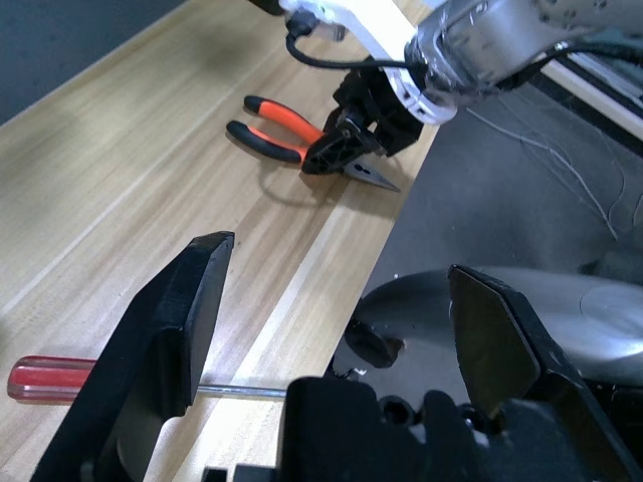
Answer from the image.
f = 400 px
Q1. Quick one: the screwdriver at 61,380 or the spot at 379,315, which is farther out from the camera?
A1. the spot at 379,315

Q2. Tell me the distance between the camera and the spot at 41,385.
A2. 21.6cm

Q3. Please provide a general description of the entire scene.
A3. A light wooden tabletop holds a screwdriver with a red handle, partly hidden behind a black gripper finger in the foreground. Near the far edge of the table, another robotic arm with a black gripper is positioned at a pair of pliers with orange and black handles. A grey floor with loose cables is visible beyond the table.

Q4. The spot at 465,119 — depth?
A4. 138.6cm

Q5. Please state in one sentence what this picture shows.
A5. The picture shows a wooden table with a screwdriver and a pair of pliers, viewed past black gripper fingers, with another robotic arm at the pliers.

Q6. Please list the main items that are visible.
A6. Pliers, screwdriver, robotic arm, black gripper fingers, wooden table, cables

